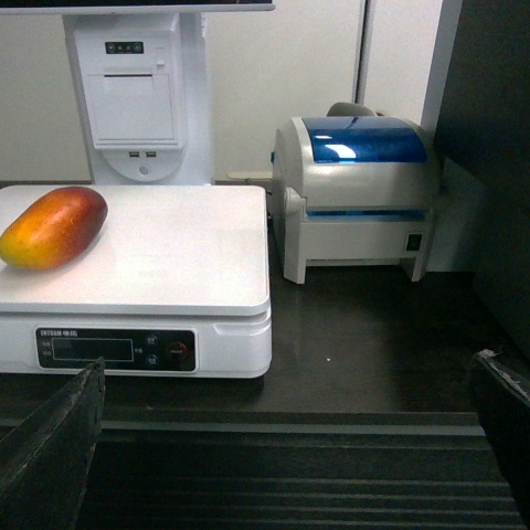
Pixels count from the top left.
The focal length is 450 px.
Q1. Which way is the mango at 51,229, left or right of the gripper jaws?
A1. left

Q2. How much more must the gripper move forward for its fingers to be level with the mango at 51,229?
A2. 265 mm

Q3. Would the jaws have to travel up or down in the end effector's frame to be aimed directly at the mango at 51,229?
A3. down

